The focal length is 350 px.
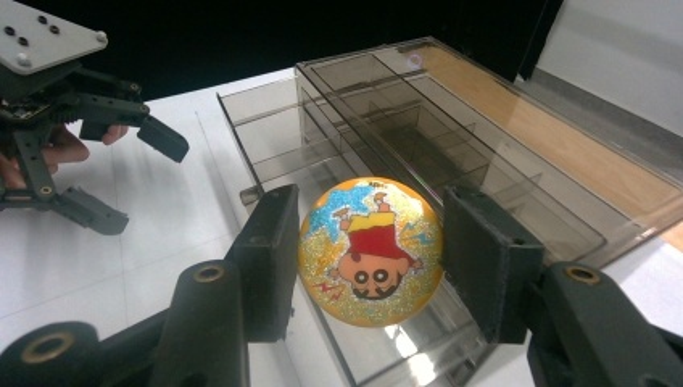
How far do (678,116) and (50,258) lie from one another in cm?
168.7

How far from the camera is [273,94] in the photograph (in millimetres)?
279

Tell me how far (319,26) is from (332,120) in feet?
2.708

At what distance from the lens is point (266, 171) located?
220mm

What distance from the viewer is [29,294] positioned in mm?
253

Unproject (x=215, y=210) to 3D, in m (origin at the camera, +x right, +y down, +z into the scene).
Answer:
(-0.111, 0.015, 0.308)

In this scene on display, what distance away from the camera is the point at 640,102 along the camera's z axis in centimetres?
126.3

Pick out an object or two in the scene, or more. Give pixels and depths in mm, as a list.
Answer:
- ball [371, 249]: 84 mm

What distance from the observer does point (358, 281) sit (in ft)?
0.274

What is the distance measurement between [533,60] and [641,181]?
5.212 ft

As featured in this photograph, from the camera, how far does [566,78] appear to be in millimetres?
1445

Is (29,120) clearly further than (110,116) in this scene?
No

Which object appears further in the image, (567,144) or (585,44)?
(585,44)

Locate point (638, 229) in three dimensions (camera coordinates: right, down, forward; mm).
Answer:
(133, 16, 155)

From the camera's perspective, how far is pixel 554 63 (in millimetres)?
1465

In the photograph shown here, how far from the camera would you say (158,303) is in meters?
0.247

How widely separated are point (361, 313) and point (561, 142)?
0.658 feet

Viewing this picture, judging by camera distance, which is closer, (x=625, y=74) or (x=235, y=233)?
(x=235, y=233)
